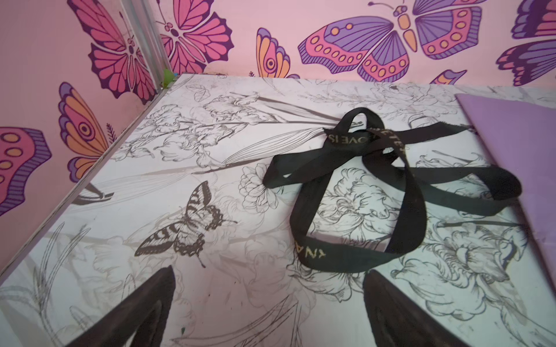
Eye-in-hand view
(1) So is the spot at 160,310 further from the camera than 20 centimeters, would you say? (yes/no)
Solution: No.
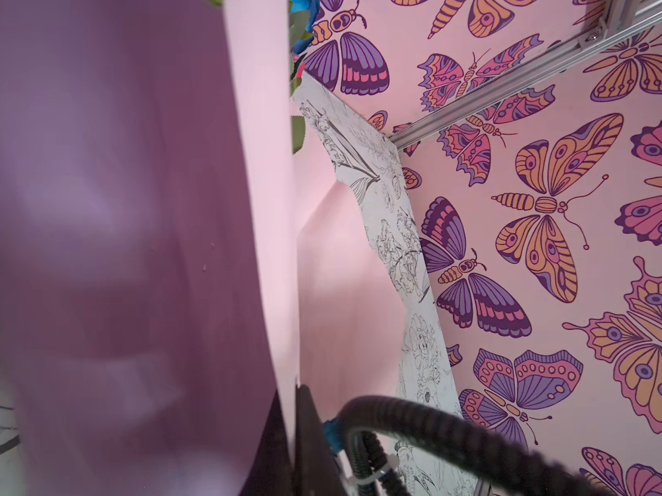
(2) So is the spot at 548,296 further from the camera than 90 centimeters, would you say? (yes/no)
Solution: No.
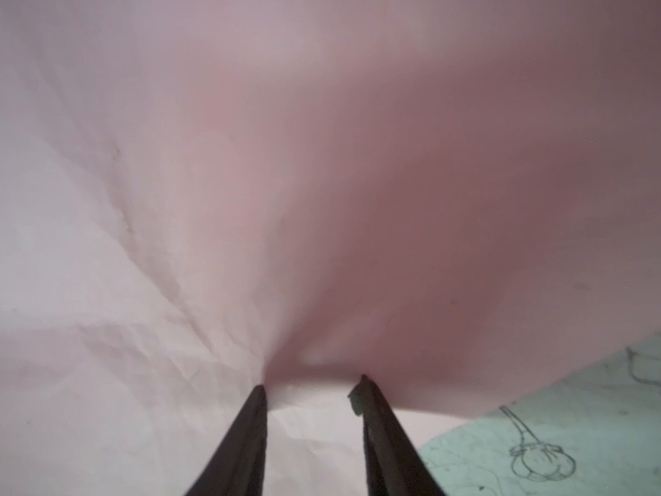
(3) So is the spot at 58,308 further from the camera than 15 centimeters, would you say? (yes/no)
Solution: No.
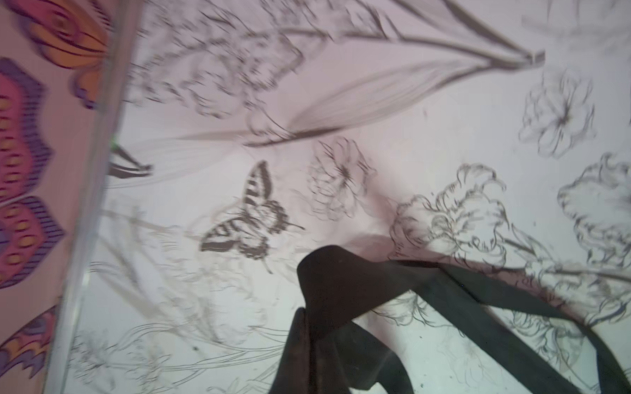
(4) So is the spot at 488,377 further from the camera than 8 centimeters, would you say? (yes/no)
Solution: Yes.
